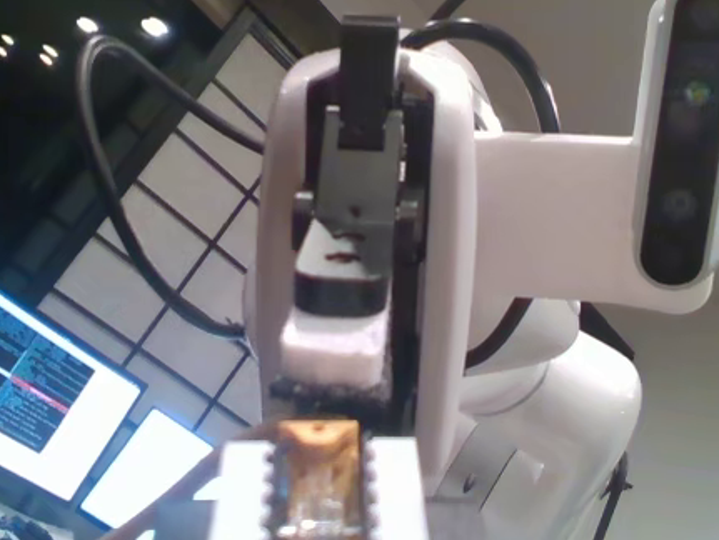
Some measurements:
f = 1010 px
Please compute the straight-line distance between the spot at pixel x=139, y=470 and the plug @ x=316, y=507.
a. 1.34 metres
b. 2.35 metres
b
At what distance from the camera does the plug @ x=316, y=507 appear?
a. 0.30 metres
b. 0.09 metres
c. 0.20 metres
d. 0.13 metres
d
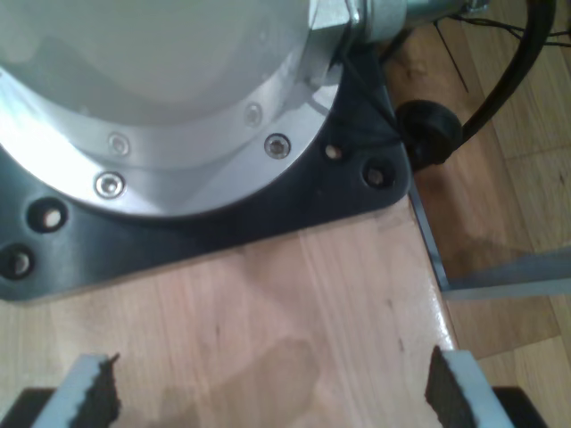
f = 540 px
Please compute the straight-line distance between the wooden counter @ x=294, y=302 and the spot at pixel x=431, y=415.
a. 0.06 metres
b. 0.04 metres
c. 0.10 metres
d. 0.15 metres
a
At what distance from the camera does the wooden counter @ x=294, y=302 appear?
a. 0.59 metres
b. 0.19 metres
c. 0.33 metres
b
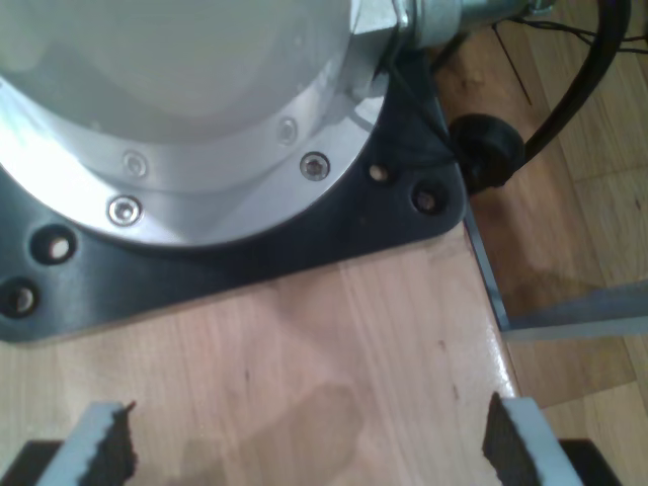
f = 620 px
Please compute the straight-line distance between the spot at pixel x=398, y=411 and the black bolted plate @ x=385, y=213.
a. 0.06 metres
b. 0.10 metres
a
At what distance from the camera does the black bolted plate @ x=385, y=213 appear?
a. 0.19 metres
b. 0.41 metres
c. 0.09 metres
a
